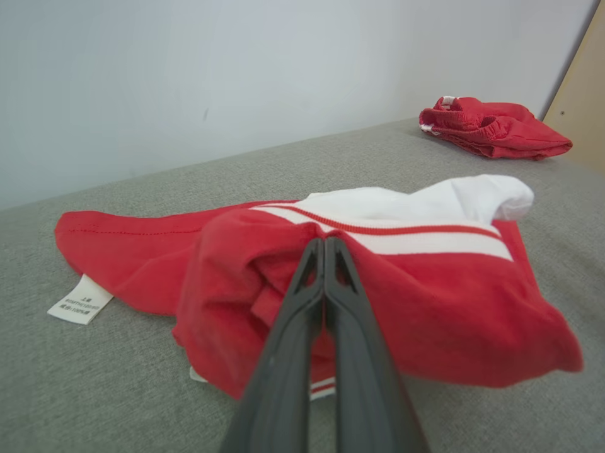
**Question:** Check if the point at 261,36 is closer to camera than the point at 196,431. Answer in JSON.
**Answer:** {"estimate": false}

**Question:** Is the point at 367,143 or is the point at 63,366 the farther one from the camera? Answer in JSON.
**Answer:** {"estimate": "point at 367,143"}

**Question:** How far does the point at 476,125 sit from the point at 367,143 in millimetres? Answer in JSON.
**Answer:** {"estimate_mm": 131}

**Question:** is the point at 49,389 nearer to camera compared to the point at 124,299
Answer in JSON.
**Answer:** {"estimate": true}

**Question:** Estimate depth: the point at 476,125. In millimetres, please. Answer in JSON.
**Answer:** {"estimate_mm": 356}

